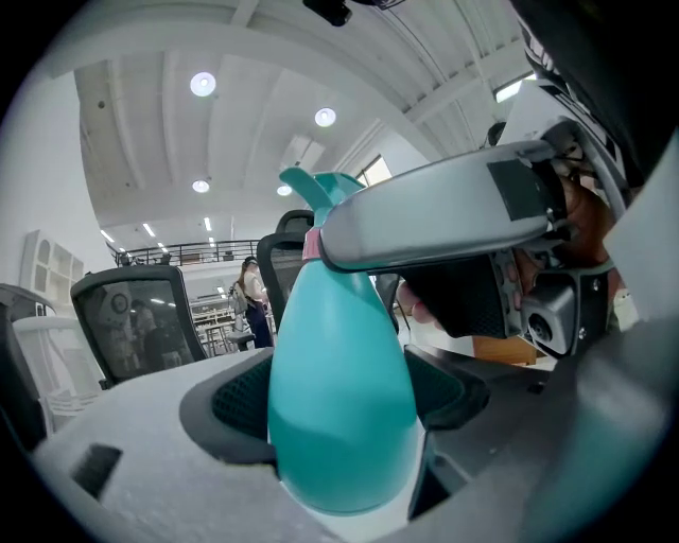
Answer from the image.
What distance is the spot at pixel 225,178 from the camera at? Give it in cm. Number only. 404.8
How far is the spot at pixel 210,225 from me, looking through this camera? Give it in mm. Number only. 4591
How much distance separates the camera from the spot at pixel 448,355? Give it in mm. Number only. 77
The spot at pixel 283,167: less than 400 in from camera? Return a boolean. true
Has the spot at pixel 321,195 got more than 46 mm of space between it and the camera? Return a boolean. true
